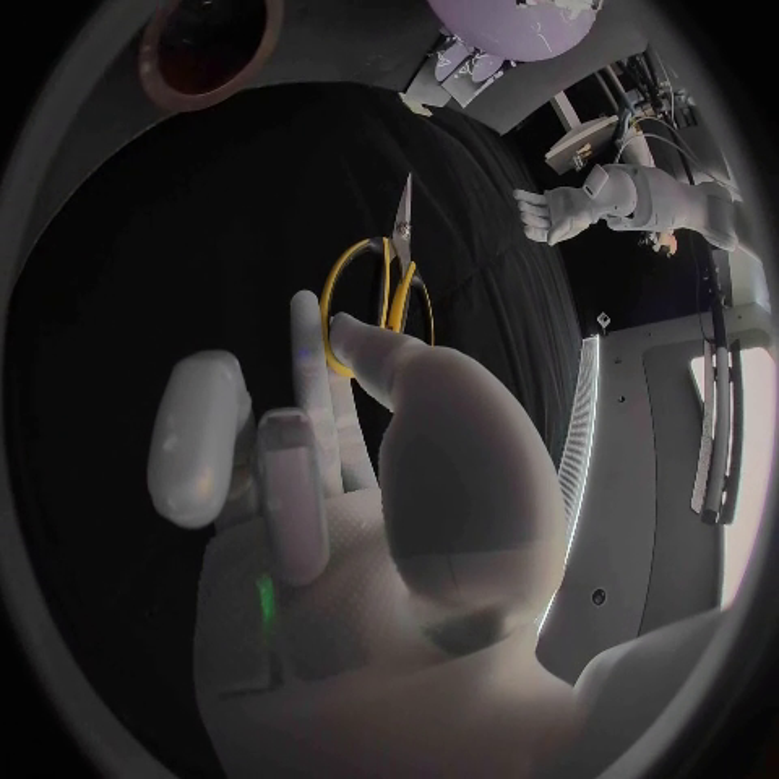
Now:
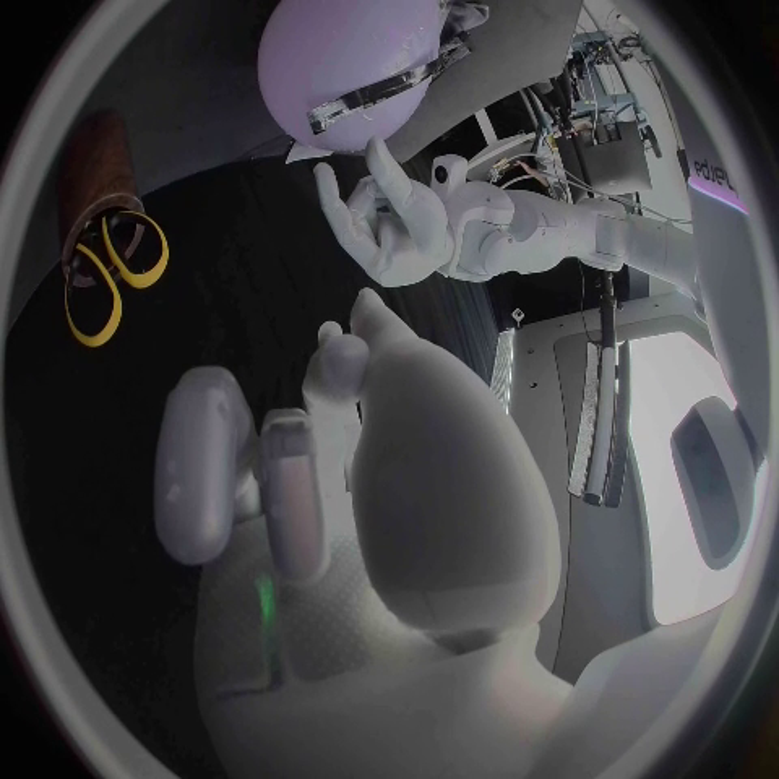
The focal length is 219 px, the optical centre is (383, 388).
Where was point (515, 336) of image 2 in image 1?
[600, 344]
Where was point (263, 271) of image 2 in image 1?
[361, 235]
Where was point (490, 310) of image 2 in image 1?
[575, 313]
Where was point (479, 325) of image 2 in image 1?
[565, 327]
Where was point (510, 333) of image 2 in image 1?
[595, 340]
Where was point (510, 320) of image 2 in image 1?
[595, 325]
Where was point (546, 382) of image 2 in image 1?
[634, 395]
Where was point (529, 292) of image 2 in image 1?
[615, 295]
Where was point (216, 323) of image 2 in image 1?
[309, 281]
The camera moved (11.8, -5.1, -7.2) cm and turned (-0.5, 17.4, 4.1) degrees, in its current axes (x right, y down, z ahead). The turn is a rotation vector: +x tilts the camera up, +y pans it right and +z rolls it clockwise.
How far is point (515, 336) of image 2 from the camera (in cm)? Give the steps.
In image 1: (600, 344)
Lens distortion: too large to triangulate
Depth ≈ 243.9 cm
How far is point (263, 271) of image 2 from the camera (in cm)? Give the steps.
In image 1: (361, 235)
Lens distortion: too large to triangulate
Depth ≈ 57.6 cm
